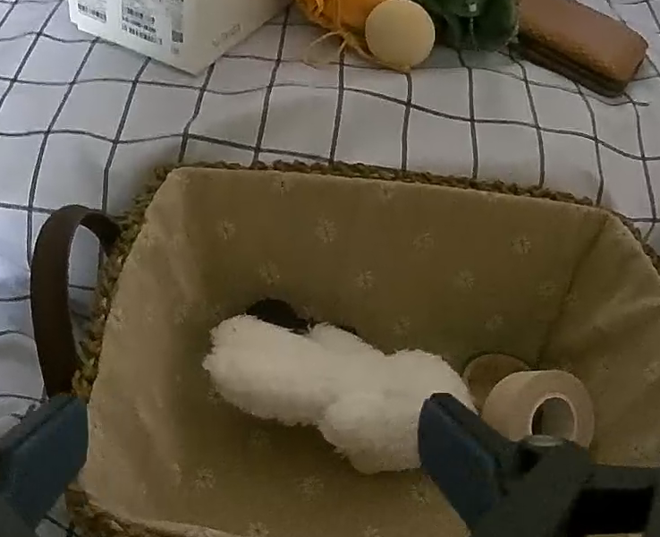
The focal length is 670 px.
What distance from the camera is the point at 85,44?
1.091ft

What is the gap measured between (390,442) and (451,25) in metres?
0.226

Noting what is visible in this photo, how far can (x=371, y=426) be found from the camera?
25.0 centimetres

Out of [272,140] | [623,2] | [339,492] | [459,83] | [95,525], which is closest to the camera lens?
[95,525]

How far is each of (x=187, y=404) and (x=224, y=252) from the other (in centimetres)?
7.3

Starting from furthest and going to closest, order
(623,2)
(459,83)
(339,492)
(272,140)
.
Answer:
1. (623,2)
2. (459,83)
3. (272,140)
4. (339,492)

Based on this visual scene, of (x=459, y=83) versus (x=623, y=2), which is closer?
(x=459, y=83)

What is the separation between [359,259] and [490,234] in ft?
0.205

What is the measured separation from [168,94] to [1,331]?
14.0cm

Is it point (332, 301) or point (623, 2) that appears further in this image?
point (623, 2)

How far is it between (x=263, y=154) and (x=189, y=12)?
0.079 m

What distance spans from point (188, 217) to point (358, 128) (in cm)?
8.9

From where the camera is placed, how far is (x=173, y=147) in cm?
28.9

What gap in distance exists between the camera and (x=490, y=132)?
0.318 metres

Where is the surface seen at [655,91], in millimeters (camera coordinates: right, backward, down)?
(199, -359, -104)

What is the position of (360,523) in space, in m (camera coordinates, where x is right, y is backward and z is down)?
(0.014, -0.263, 0.105)

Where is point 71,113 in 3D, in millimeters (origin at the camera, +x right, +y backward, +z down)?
(-123, -297, -75)

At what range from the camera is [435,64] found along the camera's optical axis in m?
0.349

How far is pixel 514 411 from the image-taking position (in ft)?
0.885

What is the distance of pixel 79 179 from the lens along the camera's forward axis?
279mm

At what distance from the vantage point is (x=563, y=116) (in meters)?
0.329

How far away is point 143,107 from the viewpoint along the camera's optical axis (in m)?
0.303

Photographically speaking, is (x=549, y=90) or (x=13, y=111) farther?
(x=549, y=90)
